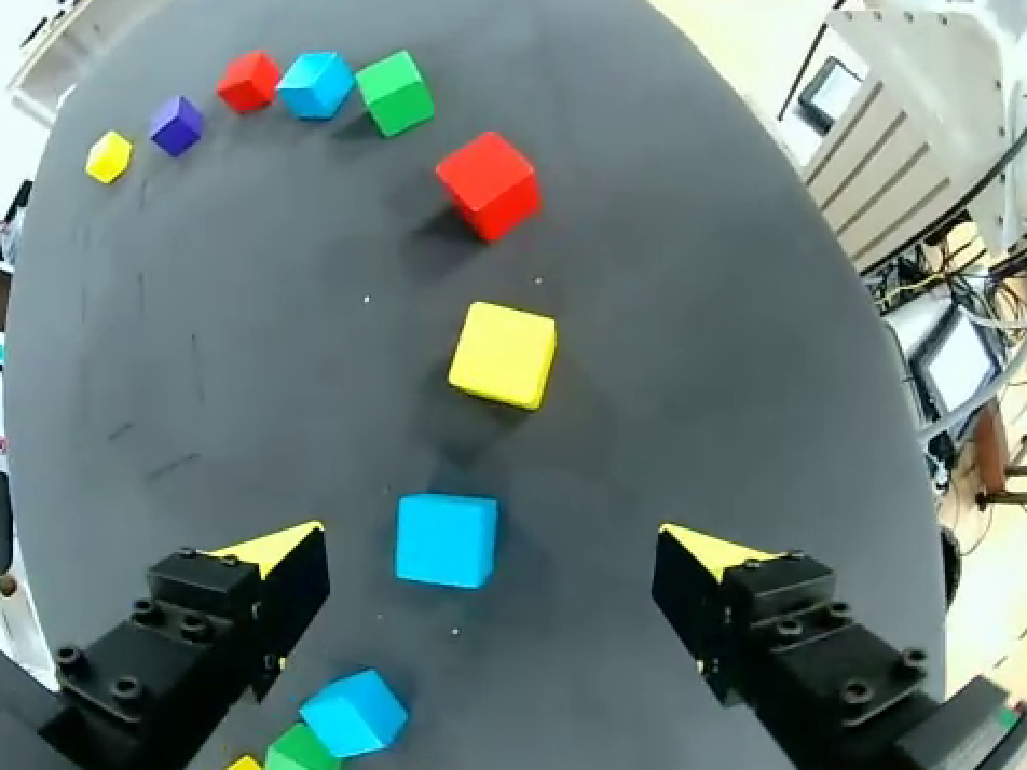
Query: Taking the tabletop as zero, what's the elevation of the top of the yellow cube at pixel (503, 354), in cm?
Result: 3 centimetres
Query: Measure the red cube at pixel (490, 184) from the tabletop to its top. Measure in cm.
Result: 3 centimetres
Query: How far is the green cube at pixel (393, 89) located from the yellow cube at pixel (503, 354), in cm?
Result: 14 centimetres
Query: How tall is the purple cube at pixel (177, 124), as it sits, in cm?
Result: 3 centimetres
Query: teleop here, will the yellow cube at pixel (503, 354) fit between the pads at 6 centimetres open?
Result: yep
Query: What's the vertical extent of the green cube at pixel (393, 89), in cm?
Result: 3 centimetres
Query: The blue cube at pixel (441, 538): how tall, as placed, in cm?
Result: 3 centimetres
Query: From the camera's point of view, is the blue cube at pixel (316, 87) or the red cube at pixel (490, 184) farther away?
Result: the blue cube
